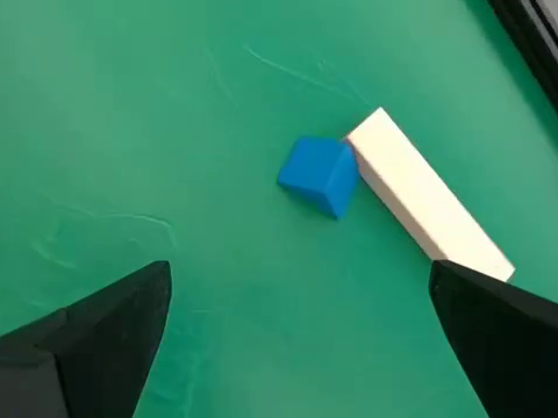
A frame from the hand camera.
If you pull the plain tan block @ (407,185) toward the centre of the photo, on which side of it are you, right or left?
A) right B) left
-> B)
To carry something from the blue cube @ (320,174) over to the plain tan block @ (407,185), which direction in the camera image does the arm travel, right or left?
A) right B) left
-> A)
